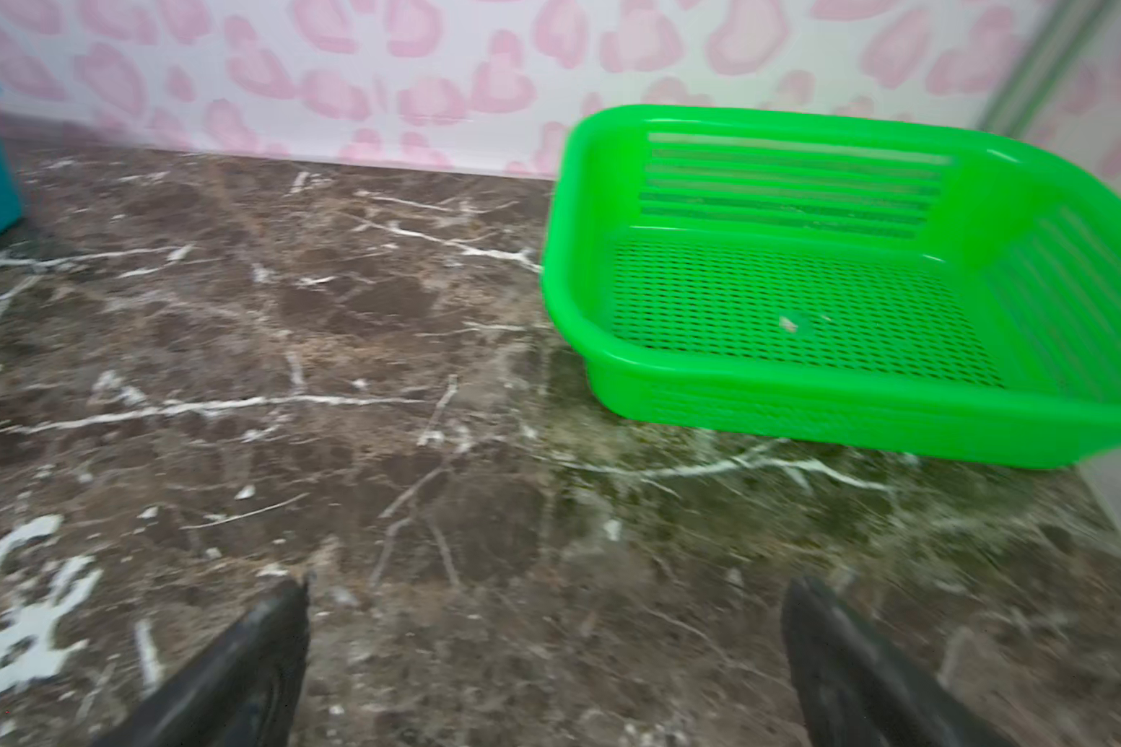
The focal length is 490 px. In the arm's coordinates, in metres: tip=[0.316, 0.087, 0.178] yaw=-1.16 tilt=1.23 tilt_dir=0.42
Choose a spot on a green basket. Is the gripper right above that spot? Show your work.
Green basket: at (873, 284)
Spot straight below the gripper: (542, 730)
Offset right in the picture ≈ 0.275 m
Offset up in the picture ≈ 0.273 m
Picture right, in the arm's axes = (cos(yaw), sin(yaw)) = (cos(-1.16), sin(-1.16)) = (0.399, -0.917)
Picture up, in the arm's axes = (-sin(yaw), cos(yaw)) = (0.917, 0.399)
Move = offset right × picture right + offset up × picture up = 0.275 × (0.399, -0.917) + 0.273 × (0.917, 0.399) = (0.360, -0.143) m
Goal = tip + move = (0.316, 0.087) + (0.360, -0.143) = (0.676, -0.056) m
Length of the move = √(0.360² + (-0.143)²) = 0.387 m
Lined up (within 0.02 m)? 0.387 ≥ 0.02, so no
